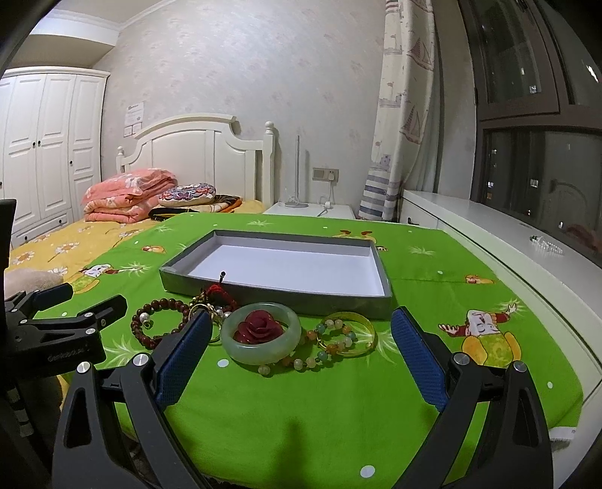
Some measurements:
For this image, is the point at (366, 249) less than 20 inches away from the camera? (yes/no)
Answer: Yes
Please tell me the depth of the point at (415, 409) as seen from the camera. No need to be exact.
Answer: Around 5 inches
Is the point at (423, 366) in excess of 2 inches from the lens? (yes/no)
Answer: Yes
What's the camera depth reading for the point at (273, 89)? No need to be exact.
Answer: Around 52 inches
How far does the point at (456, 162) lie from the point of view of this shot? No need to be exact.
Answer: Around 36 inches
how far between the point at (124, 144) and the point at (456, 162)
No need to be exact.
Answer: Around 103 inches
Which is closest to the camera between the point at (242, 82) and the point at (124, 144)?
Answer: The point at (242, 82)
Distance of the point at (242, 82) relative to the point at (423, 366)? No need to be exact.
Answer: Around 72 inches
